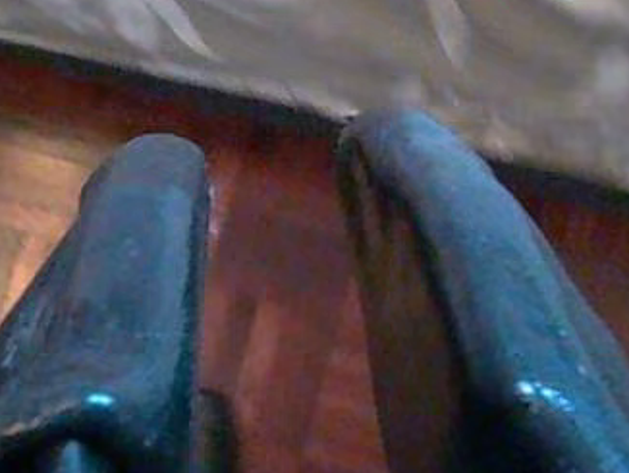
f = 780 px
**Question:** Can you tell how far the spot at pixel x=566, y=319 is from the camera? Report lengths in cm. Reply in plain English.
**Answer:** The distance between the lens and the spot at pixel x=566, y=319 is 6.5 cm.

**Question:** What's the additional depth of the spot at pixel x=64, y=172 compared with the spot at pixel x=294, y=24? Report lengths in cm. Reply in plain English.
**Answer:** Along the depth axis, the spot at pixel x=64, y=172 lies beyond the spot at pixel x=294, y=24 by 28.5 cm.

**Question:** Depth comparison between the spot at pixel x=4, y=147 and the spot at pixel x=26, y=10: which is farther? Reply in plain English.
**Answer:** Comparing the spot at pixel x=26, y=10 and the spot at pixel x=4, y=147, the more distant object is the spot at pixel x=4, y=147.

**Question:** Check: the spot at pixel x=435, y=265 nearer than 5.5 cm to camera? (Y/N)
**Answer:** N

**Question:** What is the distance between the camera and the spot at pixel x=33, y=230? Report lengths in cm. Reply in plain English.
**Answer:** By my estimate, the spot at pixel x=33, y=230 is 70.2 cm from the camera.

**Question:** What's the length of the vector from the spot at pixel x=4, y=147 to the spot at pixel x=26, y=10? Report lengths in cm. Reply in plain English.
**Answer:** Measured in 3D, the distance from the spot at pixel x=4, y=147 to the spot at pixel x=26, y=10 is 26.6 cm.

